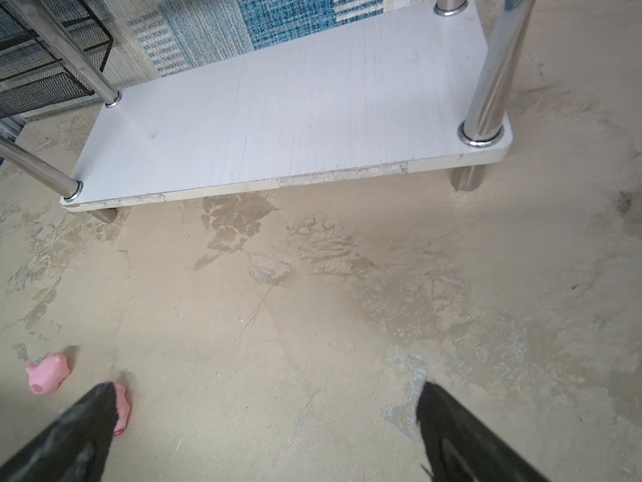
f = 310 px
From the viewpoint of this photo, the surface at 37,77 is 538 millimeters away.
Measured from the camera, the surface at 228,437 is 275 millimeters away.
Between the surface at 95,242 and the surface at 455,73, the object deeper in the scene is the surface at 95,242.
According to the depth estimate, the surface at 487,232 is 306 millimeters from the camera.
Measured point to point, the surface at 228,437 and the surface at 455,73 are 367 millimeters apart.
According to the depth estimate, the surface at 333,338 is 293 millimeters from the camera.
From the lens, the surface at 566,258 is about 287 millimeters away.
